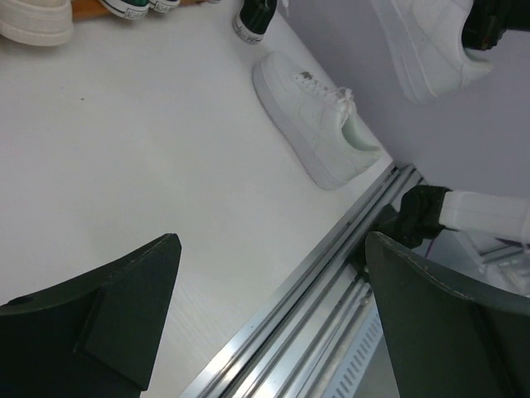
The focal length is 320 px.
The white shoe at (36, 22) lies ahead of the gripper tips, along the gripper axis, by 27.0 cm.
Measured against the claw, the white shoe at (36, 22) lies left.
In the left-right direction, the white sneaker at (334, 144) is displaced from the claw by 10.0 cm to the right.
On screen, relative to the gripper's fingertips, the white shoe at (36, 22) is higher.
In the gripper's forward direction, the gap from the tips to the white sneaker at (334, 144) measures 32.0 cm.
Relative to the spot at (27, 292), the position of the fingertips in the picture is higher.
